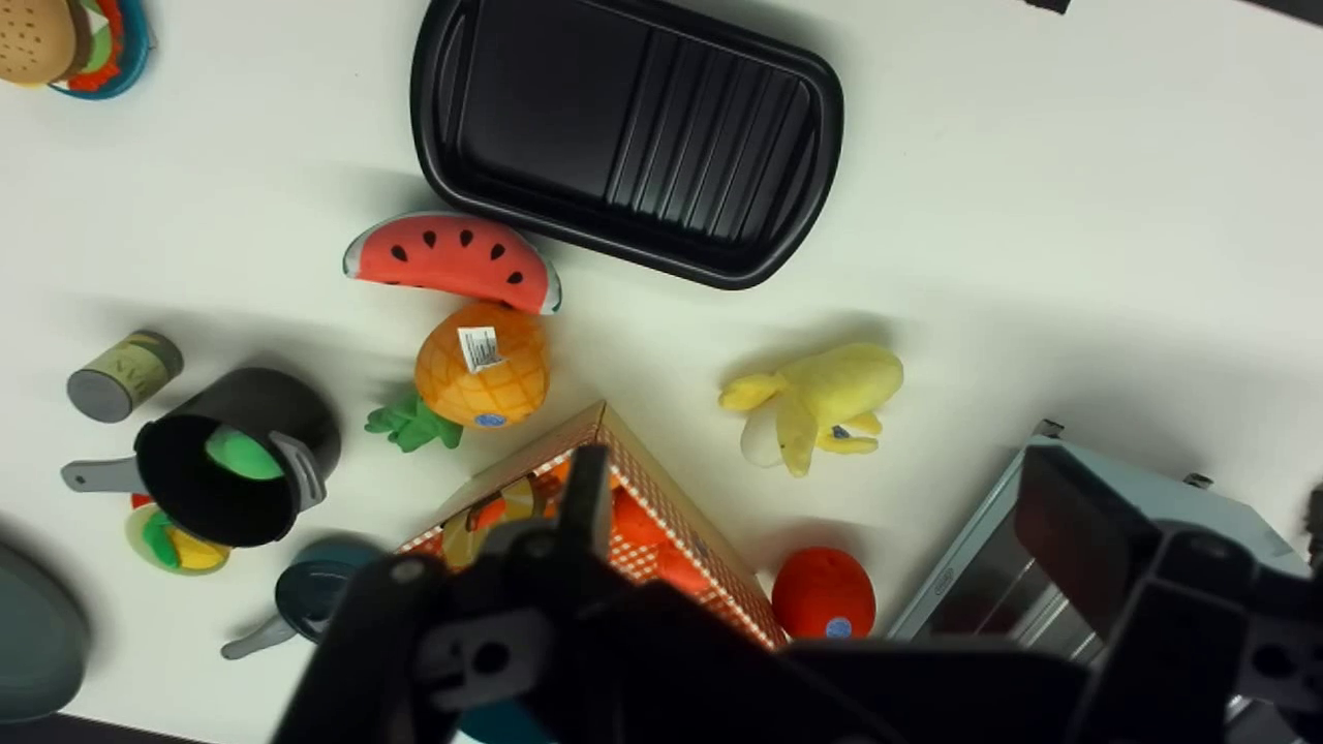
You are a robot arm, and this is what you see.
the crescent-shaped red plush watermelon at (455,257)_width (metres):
0.050
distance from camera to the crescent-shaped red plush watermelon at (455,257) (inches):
18.8
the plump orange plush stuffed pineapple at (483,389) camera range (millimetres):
474
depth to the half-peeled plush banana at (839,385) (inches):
20.1
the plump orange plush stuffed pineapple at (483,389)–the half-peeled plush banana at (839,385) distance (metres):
0.234
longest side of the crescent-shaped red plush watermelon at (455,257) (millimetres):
123
